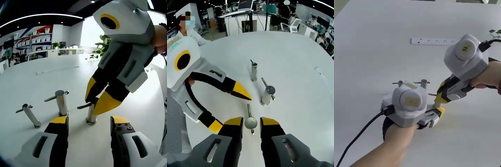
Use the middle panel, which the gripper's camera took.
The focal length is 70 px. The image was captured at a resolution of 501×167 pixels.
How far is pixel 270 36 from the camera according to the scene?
408 mm

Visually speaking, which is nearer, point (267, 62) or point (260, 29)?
point (267, 62)

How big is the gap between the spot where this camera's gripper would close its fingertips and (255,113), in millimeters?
46

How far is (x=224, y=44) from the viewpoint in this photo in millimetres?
351

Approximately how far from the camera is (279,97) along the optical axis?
189mm

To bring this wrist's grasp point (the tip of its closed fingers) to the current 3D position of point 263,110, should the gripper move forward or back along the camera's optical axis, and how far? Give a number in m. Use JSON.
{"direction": "forward", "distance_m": 0.047}

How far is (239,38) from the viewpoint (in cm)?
38.4

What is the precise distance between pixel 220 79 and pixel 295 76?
239 millimetres

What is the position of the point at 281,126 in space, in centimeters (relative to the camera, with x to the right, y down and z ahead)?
(7.8, 10.5, 14.7)

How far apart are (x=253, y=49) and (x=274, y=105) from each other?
255 mm

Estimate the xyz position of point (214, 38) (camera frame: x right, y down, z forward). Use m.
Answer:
(-1.336, -1.682, 2.129)

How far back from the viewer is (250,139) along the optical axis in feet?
0.437

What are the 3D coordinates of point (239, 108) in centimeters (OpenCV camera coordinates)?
(-2.8, 6.2, 17.5)

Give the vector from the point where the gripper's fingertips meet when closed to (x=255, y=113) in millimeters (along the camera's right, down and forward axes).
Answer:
(13, 9, 43)

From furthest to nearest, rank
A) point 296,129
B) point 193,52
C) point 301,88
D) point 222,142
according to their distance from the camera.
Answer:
point 301,88 → point 296,129 → point 193,52 → point 222,142

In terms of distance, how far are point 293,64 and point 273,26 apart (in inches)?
124.47

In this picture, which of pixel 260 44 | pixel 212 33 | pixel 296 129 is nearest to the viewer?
pixel 296 129

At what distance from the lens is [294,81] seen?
21.5cm

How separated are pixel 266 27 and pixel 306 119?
1.945 meters

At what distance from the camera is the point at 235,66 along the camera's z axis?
251mm

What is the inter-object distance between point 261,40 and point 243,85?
0.297 metres

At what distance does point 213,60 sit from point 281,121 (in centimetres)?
33.4

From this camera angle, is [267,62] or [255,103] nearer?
[255,103]

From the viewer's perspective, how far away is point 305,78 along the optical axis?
223 mm

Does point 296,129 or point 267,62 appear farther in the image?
point 267,62

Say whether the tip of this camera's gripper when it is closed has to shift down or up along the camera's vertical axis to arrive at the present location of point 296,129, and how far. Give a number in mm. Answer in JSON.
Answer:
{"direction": "down", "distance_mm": 56}

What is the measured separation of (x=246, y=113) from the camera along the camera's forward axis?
169mm
